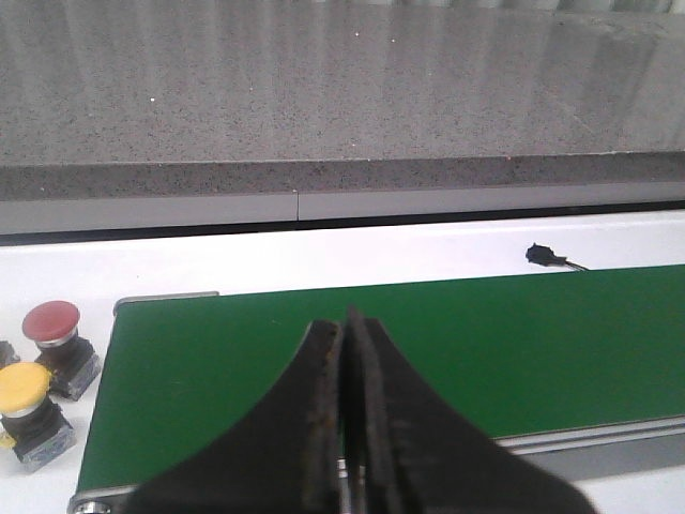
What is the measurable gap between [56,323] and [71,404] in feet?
0.247

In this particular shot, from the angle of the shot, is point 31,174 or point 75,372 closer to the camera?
point 75,372

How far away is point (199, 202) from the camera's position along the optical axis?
1.887 ft

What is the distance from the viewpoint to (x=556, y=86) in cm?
76.5

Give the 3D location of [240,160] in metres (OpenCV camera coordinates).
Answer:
(-0.107, -0.076, 0.547)

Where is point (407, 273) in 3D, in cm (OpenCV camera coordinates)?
(6.9, 4.4, 56.8)

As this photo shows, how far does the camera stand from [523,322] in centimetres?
42.4

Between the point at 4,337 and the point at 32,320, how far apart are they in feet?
0.351

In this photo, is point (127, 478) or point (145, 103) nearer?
point (127, 478)

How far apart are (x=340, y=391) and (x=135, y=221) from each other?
0.518 m

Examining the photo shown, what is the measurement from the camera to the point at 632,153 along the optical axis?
617mm

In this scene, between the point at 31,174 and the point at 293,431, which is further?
the point at 31,174

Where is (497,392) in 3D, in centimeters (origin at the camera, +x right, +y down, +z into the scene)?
(10.8, 11.2, 37.1)

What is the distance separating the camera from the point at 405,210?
0.630m

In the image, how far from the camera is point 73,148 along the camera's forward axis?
1.770 feet

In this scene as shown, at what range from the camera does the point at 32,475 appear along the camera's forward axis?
0.370 meters

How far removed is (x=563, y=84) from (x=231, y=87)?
0.474 meters

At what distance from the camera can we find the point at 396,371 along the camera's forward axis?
93mm

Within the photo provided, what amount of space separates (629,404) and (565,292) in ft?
0.356

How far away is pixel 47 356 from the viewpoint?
15.43 inches

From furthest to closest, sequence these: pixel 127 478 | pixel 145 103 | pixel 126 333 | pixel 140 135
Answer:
pixel 145 103, pixel 140 135, pixel 126 333, pixel 127 478

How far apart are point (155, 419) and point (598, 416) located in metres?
0.295

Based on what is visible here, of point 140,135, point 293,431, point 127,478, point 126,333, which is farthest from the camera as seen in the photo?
point 140,135
